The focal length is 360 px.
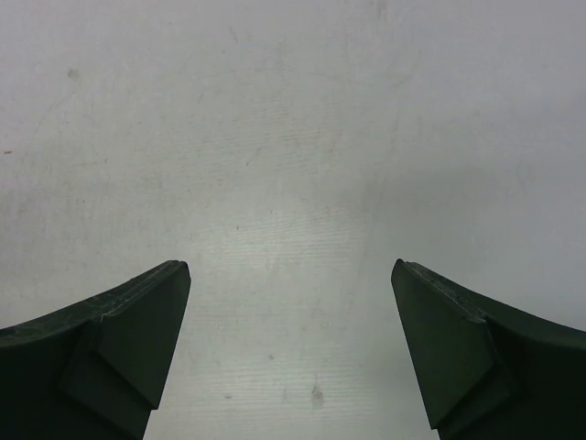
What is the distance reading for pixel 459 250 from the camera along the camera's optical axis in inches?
12.83

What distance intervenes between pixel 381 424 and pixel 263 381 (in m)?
0.112

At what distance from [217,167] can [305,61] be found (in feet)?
0.489

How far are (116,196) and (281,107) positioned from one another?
212 mm

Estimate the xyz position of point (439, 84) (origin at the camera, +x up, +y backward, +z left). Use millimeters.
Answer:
(133, -356, -148)

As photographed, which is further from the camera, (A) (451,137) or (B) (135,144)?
(B) (135,144)

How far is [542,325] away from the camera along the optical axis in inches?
3.10

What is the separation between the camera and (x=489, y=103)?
343 millimetres

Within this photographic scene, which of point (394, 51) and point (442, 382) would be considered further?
point (394, 51)

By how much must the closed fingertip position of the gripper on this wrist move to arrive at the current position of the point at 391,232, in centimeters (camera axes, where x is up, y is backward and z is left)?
(0.6, -19.2, -9.8)

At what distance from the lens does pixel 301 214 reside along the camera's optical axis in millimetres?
362

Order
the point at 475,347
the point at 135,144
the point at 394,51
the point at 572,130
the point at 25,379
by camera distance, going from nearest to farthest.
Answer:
the point at 25,379
the point at 475,347
the point at 572,130
the point at 394,51
the point at 135,144

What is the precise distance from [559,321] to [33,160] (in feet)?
1.923

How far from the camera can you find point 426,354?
11.6cm

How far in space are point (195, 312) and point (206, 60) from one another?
283 mm

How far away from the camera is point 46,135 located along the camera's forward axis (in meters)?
0.445

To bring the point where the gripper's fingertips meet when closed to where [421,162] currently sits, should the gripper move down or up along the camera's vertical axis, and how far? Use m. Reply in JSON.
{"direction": "up", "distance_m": 0.073}

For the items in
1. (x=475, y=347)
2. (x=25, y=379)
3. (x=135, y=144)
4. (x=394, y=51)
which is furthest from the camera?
(x=135, y=144)

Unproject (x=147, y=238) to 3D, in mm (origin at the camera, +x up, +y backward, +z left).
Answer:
(-22, -391, 156)

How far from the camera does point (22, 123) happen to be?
1.497 ft

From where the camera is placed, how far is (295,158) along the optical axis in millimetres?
373

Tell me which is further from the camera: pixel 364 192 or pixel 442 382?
pixel 364 192

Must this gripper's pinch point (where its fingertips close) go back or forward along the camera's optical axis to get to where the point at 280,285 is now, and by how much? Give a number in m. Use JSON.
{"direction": "forward", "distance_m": 0.204}

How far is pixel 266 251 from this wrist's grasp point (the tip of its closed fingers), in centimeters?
21.4

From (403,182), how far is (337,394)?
0.206 metres

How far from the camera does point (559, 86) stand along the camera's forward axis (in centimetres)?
33.3

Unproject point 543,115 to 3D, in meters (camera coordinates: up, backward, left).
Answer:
(0.096, -0.332, -0.235)
